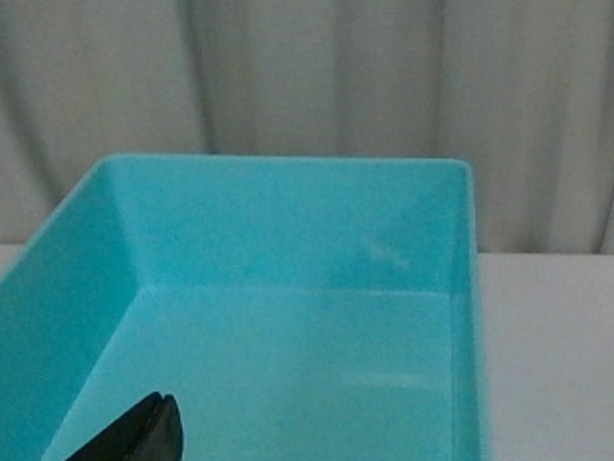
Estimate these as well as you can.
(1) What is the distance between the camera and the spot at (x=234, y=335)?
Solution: 527 mm
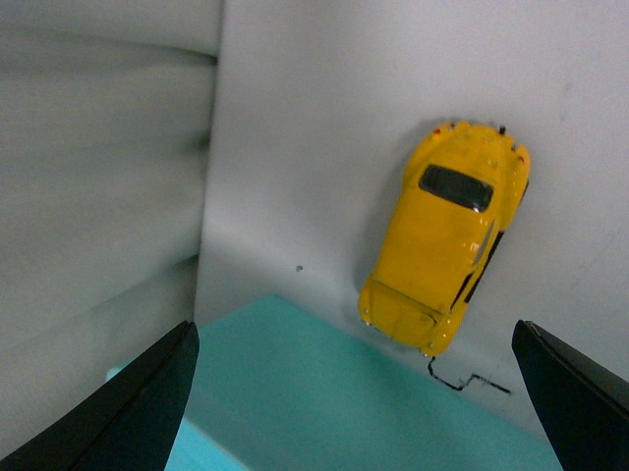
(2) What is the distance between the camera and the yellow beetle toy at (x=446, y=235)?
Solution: 144 mm
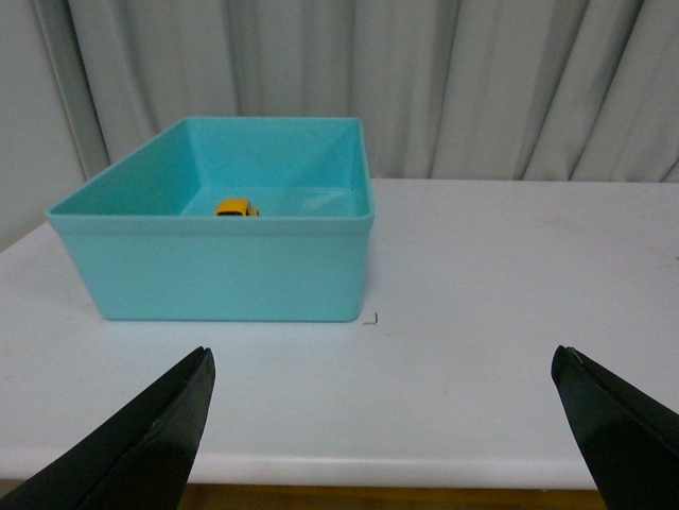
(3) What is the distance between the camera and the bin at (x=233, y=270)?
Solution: 339 mm
